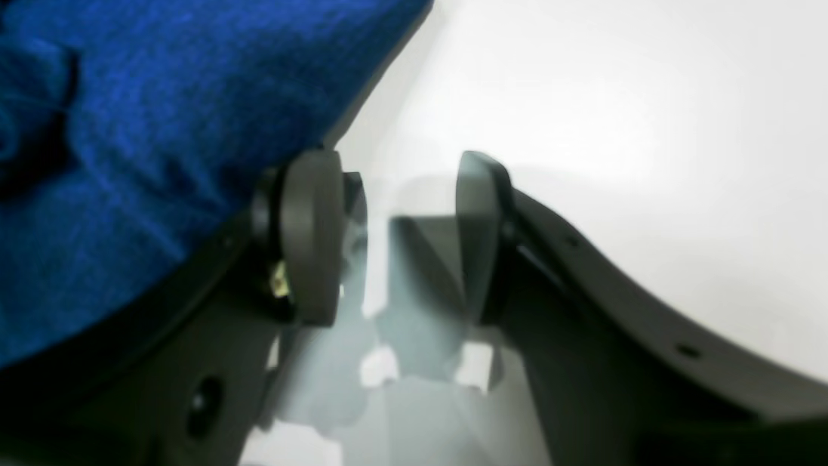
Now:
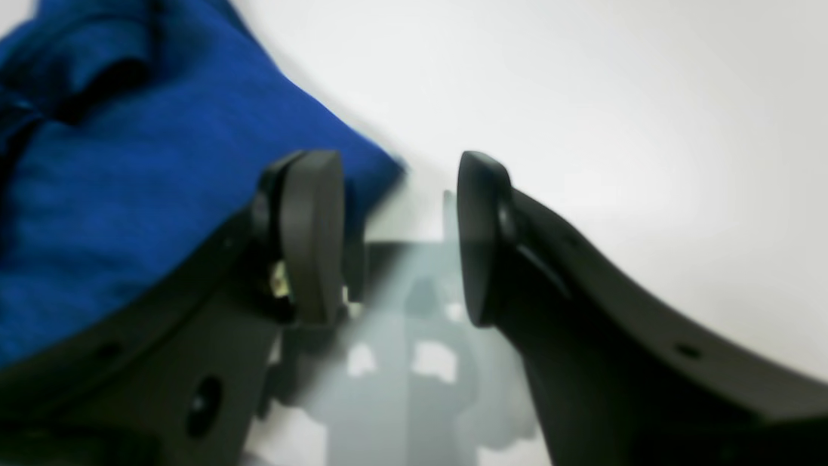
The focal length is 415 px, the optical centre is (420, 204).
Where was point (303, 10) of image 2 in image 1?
out of view
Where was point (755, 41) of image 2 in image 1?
out of view
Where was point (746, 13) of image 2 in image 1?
out of view
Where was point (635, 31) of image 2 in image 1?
out of view
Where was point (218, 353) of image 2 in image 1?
on the gripper
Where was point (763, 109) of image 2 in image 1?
out of view
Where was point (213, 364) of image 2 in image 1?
on the gripper
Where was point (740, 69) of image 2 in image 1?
out of view
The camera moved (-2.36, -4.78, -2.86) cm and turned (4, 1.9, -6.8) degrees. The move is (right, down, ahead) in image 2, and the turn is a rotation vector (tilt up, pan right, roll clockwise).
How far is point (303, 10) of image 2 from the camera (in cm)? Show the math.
Match in image 1: out of view, so can't triangulate
Estimated depth ≈ 17.5 cm
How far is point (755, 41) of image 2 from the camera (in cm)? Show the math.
Match in image 1: out of view, so can't triangulate
Estimated depth ≈ 13.4 cm
